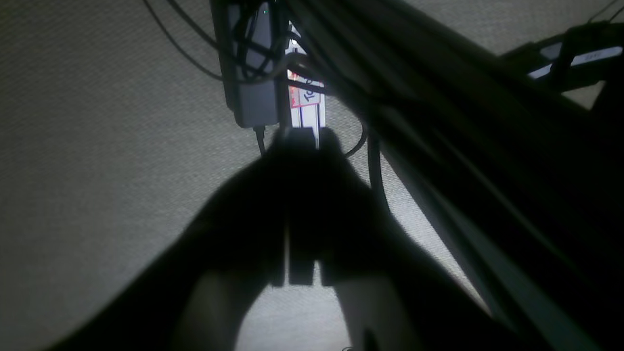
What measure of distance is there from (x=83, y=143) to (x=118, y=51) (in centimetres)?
19.2

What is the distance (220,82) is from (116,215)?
372 millimetres

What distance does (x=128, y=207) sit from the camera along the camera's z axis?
2.467ft

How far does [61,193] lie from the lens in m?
0.70

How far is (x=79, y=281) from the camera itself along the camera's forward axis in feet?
2.80

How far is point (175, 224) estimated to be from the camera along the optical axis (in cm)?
80.5

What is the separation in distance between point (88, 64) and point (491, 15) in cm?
65.5

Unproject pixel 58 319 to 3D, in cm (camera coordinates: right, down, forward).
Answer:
(-64.7, 36.8, 92.0)

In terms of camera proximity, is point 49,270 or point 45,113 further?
point 49,270

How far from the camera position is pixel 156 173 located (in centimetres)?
71.8

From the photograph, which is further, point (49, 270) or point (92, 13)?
point (49, 270)

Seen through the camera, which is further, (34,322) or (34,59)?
(34,322)

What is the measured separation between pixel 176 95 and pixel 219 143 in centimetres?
12.0

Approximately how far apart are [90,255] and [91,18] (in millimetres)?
526

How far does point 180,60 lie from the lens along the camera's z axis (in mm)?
595

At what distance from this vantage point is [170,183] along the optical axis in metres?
0.74

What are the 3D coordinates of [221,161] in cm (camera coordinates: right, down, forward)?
(-18.1, -2.7, 73.1)

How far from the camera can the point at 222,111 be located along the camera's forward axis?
0.67m

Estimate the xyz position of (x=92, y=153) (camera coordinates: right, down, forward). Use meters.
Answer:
(-0.404, -0.040, 0.664)

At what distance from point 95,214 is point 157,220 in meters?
0.12

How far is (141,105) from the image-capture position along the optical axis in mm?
628
